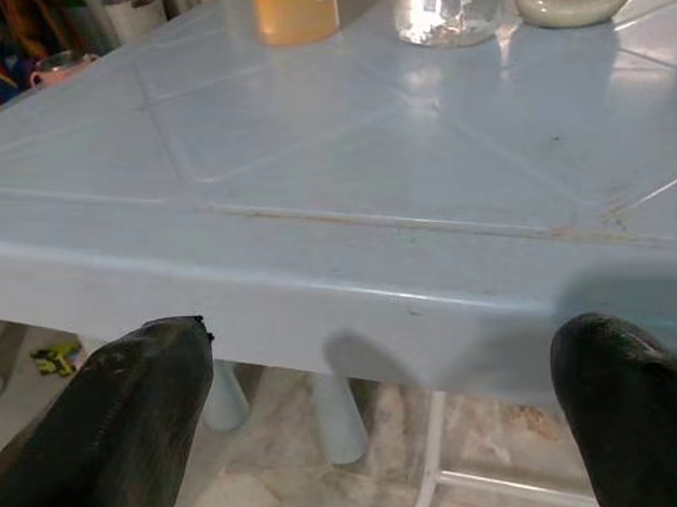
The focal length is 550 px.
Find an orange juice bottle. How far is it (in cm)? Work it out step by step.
Position in the image: (291, 19)
Edge pixels: (257, 19), (338, 19)
Apparent size = 338 - 257 = 81 px
Physical size ≈ 5.1 cm
Distance from the camera = focal length × physical size / apparent size = 550 × 5.1 / 81 = 34.6 cm
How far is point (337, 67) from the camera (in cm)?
30.2
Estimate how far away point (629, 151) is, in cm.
19.6
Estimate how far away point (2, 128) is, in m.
0.299
